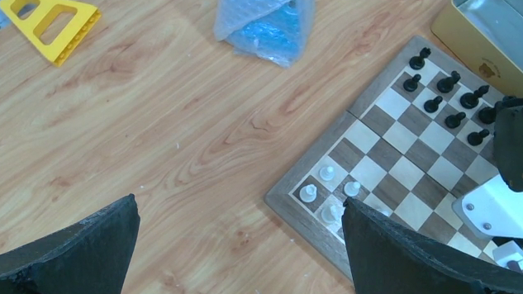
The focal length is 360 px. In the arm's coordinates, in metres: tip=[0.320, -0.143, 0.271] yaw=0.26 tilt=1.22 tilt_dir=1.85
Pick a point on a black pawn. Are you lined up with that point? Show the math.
Black pawn: at (477, 136)
Where the gripper would land, going straight down: (254, 254)
Offset right in the picture ≈ 0.251 m
Offset up in the picture ≈ 0.126 m
Picture right, in the arm's axes = (cos(yaw), sin(yaw)) = (cos(0.26), sin(0.26)) = (0.966, 0.257)
Picture up, in the arm's axes = (-sin(yaw), cos(yaw)) = (-0.257, 0.966)
Move = offset right × picture right + offset up × picture up = 0.251 × (0.966, 0.257) + 0.126 × (-0.257, 0.966) = (0.210, 0.186) m
Target = tip + move = (0.320, -0.143) + (0.210, 0.186) = (0.530, 0.043) m
Distance to move = √(0.210² + 0.186²) = 0.281 m
Lined up (within 0.02 m)? 0.281 ≥ 0.02, so no
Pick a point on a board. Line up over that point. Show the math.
Board: at (389, 146)
Where the gripper would land, going straight down: (254, 254)
Offset right in the picture ≈ 0.153 m
Offset up in the picture ≈ 0.116 m
Picture right, in the arm's axes = (cos(yaw), sin(yaw)) = (cos(0.26), sin(0.26)) = (0.966, 0.257)
Picture up, in the arm's axes = (-sin(yaw), cos(yaw)) = (-0.257, 0.966)
Move = offset right × picture right + offset up × picture up = 0.153 × (0.966, 0.257) + 0.116 × (-0.257, 0.966) = (0.118, 0.151) m
Target = tip + move = (0.320, -0.143) + (0.118, 0.151) = (0.438, 0.008) m
Distance to move = √(0.118² + 0.151²) = 0.192 m
Lined up to begin with (within 0.02 m)? 0.192 ≥ 0.02, so no
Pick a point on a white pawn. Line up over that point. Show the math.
White pawn: at (308, 192)
Where the gripper would land, going straight down: (254, 254)
Offset right in the picture ≈ 0.058 m
Offset up in the picture ≈ 0.062 m
Picture right, in the arm's axes = (cos(yaw), sin(yaw)) = (cos(0.26), sin(0.26)) = (0.966, 0.257)
Picture up, in the arm's axes = (-sin(yaw), cos(yaw)) = (-0.257, 0.966)
Move = offset right × picture right + offset up × picture up = 0.058 × (0.966, 0.257) + 0.062 × (-0.257, 0.966) = (0.040, 0.075) m
Target = tip + move = (0.320, -0.143) + (0.040, 0.075) = (0.360, -0.068) m
Distance to move = √(0.040² + 0.075²) = 0.085 m
Lined up to begin with (within 0.02 m)? 0.085 ≥ 0.02, so no
